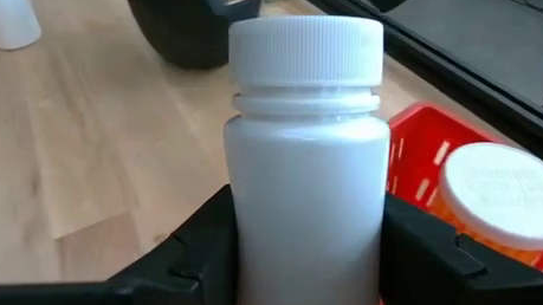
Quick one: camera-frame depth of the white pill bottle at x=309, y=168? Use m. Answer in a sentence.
Along the camera's viewing axis, the white pill bottle at x=309, y=168 is 0.07 metres out.

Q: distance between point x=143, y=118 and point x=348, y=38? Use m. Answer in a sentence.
The distance from point x=143, y=118 to point x=348, y=38 is 0.21 metres.

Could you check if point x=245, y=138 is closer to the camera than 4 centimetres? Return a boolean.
False

